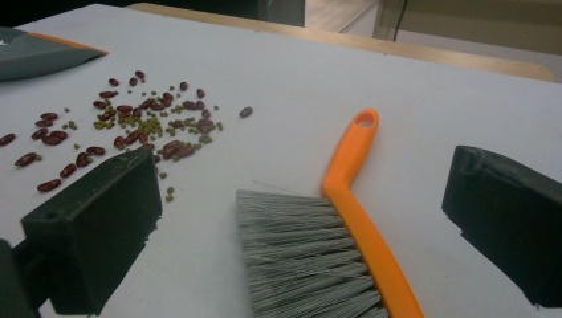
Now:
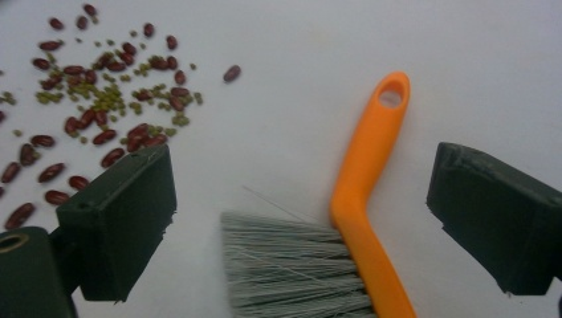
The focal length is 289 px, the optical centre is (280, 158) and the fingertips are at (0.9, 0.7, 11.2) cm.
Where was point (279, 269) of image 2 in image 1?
[282, 223]
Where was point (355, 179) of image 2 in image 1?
[340, 168]
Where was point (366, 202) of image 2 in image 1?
[350, 183]
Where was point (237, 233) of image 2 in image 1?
[249, 200]
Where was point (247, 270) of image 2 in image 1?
[257, 226]
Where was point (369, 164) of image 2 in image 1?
[350, 160]
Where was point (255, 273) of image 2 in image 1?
[263, 226]
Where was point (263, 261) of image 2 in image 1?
[269, 218]
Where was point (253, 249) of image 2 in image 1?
[262, 211]
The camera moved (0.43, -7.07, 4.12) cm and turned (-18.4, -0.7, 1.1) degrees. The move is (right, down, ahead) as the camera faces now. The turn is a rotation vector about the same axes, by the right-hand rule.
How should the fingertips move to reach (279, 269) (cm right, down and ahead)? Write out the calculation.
Same point in image 1: (282, 223)
Lens distortion: small
Corrected for the turn = (282, 223) rotated by (18.4, 0.7, -1.1) degrees = (286, 129)
Disparity in y = 129 - 269 = -140 px
Pixels from centre = 129 - 158 = -29 px
Depth = (focal length · move down - pixels from centre · move ahead) / disparity = (289 · (-7.07) - (-29) · 4.12) / (-140) = (-2043.23 - (-119.48)) / (-140) = -1923.75 / (-140) = 13.7 cm
Right of the camera = (x - centre x) · depth / focal length = (279 - 280) · 13.7 / 289 = 0.0 cm
Down from the camera = (y - centre y) · depth / focal length = (269 - 158) · 13.7 / 289 = 5.3 cm
Offset = (right, down, depth) - fingertips = (0.0, 5.3, 13.7) - (0.9, 0.7, 11.2) = (-0.9, 4.6, 2.5) cm
Between the fingers? no
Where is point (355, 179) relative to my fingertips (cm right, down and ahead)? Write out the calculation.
Same point in image 1: (340, 168)
Lens distortion: small
Corrected for the turn = (340, 168) rotated by (18.4, 0.7, -1.1) degrees = (346, 71)
Disparity in y = 71 - 179 = -108 px
Pixels from centre = 71 - 158 = -87 px
Depth = (focal length · move down - pixels from centre · move ahead) / disparity = (289 · (-7.07) - (-87) · 4.12) / (-108) = (-2043.23 - (-358.44)) / (-108) = -1684.79 / (-108) = 15.6 cm
Right of the camera = (x - centre x) · depth / focal length = (355 - 280) · 15.6 / 289 = 4.0 cm
Down from the camera = (y - centre y) · depth / focal length = (179 - 158) · 15.6 / 289 = 1.1 cm
Offset = (right, down, depth) - fingertips = (4.0, 1.1, 15.6) - (0.9, 0.7, 11.2) = (3.1, 0.4, 4.4) cm
Between the fingers? no
